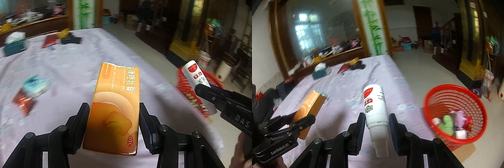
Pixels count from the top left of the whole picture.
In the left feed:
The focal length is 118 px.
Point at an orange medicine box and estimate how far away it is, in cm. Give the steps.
Pixel: (115, 106)
Endpoints: (90, 105), (139, 113)
Size in pixels = √((139 − 90)² + (113 − 105)²) = 50 px
True size ≈ 4.6 cm
Depth = focal length × true size / size in pixels = 118 × 4.6 / 50 = 10.9 cm
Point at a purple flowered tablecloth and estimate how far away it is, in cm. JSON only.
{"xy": [68, 72], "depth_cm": 34.8}
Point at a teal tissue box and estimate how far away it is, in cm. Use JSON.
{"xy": [14, 44], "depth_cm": 42.0}
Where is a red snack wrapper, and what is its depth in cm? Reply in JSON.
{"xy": [23, 101], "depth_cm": 20.8}
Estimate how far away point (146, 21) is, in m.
2.90
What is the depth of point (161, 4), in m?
2.61
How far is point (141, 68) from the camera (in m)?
0.38
